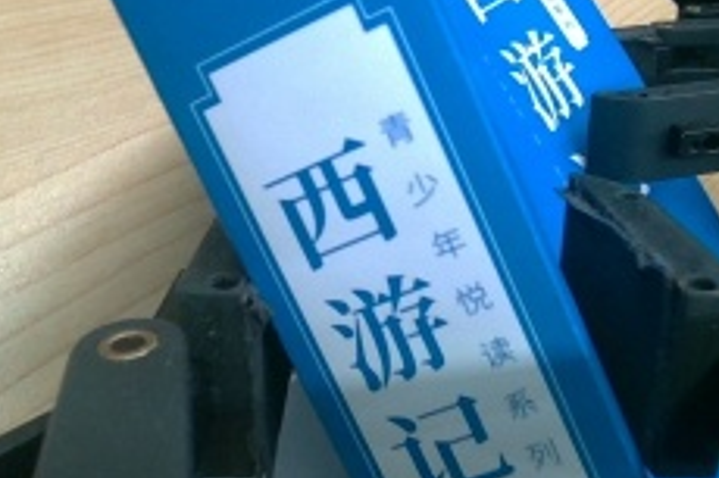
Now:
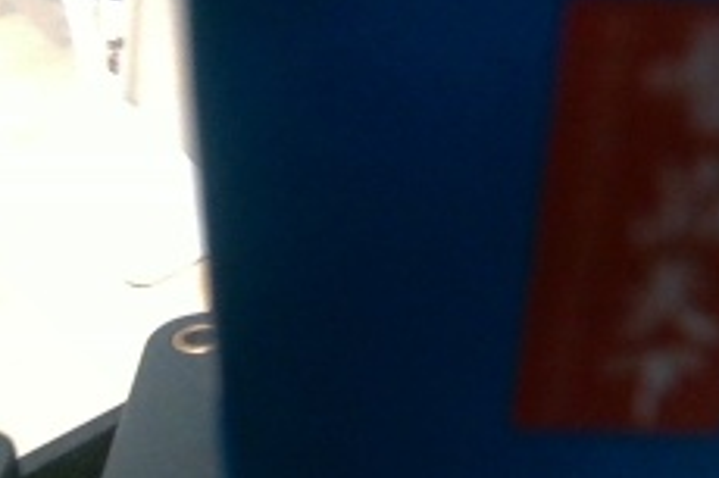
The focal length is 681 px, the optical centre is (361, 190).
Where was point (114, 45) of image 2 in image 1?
out of view
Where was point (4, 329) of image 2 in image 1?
out of view
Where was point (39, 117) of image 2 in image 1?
out of view
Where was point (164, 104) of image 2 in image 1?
out of view
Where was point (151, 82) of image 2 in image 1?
out of view
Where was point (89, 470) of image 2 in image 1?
on the gripper
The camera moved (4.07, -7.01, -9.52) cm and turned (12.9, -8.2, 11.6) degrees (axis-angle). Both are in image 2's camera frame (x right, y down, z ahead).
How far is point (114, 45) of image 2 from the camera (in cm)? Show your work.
In image 1: out of view, so can't triangulate
Estimated depth ≈ 41.2 cm
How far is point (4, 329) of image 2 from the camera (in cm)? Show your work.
In image 1: out of view, so can't triangulate
Estimated depth ≈ 30.4 cm
